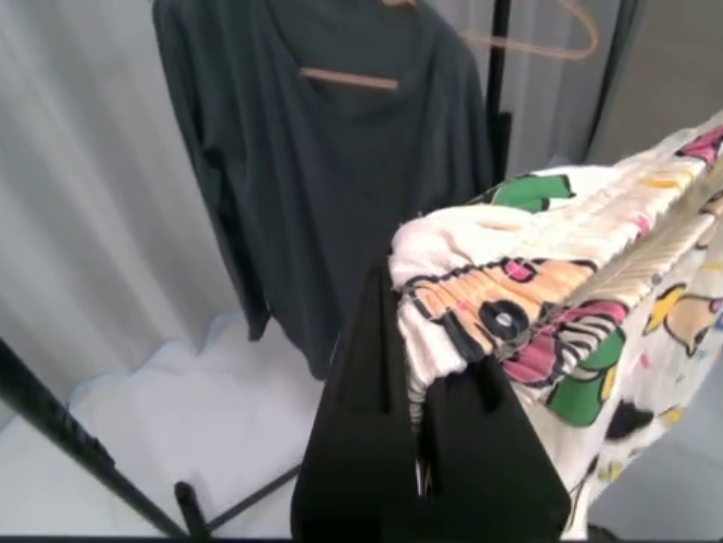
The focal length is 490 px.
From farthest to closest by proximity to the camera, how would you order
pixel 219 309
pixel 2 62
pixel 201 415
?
pixel 219 309 → pixel 201 415 → pixel 2 62

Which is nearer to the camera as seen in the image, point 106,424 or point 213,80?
point 213,80

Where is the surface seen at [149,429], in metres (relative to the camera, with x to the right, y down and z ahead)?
(-0.540, 0.403, 1.239)

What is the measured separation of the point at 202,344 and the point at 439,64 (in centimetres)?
117.2

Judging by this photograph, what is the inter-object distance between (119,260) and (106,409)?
0.418 meters

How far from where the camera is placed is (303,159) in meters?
0.568

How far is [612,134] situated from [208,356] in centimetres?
147.3

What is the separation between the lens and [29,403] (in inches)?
21.06

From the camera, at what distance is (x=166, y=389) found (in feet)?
4.328

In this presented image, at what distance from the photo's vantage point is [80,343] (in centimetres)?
126.1

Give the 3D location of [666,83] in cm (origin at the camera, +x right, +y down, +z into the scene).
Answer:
(89.8, -55.2, 143.6)

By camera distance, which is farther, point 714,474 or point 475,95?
point 714,474

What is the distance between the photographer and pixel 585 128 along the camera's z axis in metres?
1.724

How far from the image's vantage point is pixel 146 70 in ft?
3.236

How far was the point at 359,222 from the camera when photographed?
60.0 cm

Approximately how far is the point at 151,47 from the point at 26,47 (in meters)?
0.213

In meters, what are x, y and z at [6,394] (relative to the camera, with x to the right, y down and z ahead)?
(-0.377, 0.131, 0.511)

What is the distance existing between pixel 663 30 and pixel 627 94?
198mm

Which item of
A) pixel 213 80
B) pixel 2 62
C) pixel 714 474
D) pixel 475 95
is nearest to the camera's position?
pixel 475 95

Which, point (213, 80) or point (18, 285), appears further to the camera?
point (18, 285)

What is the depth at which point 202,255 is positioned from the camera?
1.330 metres

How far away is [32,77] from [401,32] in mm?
788

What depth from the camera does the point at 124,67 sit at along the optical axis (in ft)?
3.180
